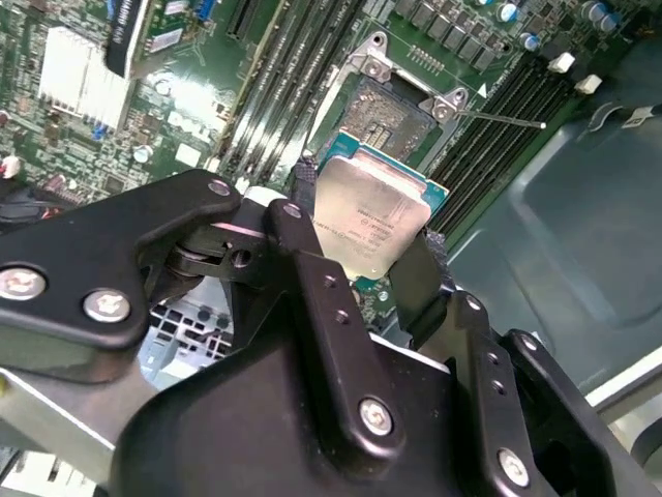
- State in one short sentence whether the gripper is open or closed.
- The gripper is partly open, with its fingers closed around an object.
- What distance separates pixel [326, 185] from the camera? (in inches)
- Somewhere near 5.5 in.
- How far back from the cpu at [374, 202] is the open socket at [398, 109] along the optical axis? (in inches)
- By about 3.7 in.
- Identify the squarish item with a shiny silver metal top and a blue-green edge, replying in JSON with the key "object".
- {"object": "CPU"}
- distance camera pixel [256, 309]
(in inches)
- It's about 3.9 in away.
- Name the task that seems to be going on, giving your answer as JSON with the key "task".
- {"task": "installing a CPU in a motherboard socket or removing it"}
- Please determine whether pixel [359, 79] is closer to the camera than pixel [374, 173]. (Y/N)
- N.
